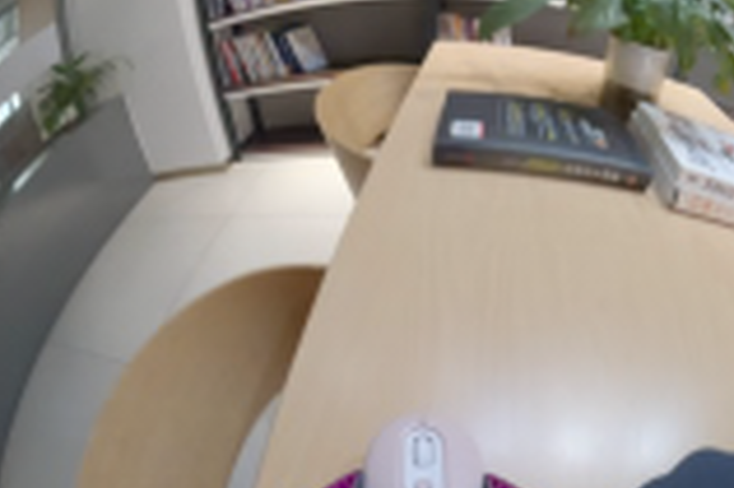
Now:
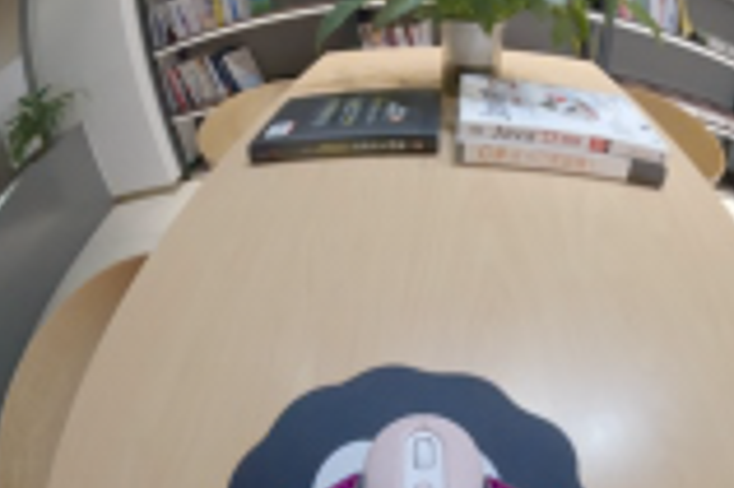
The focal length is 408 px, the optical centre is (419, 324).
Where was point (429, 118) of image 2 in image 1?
[635, 151]
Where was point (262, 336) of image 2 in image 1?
[565, 418]
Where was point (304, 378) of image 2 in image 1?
[629, 470]
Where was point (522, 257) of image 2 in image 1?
out of view
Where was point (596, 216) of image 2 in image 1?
out of view
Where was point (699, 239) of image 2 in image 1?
out of view
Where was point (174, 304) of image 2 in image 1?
[409, 362]
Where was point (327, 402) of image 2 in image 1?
out of view
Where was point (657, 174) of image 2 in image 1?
out of view
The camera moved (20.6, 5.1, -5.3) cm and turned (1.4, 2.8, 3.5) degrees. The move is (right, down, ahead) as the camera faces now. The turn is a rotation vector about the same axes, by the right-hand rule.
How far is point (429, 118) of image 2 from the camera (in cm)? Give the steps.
Same point in image 1: (635, 151)
Lens distortion: too large to triangulate
Depth by eye ≈ 47.2 cm
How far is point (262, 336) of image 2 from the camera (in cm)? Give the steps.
Same point in image 1: (565, 418)
Lens distortion: too large to triangulate
Depth by eye ≈ 29.9 cm
